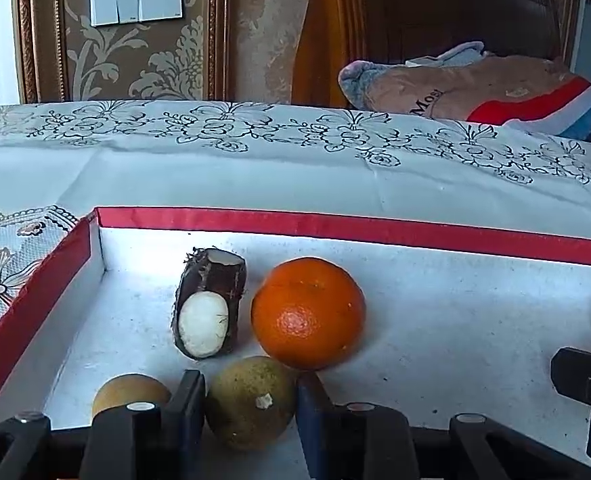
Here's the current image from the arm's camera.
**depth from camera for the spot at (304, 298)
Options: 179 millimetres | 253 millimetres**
179 millimetres

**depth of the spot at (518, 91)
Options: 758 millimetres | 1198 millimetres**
1198 millimetres

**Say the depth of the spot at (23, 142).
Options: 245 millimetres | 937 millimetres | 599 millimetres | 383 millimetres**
383 millimetres

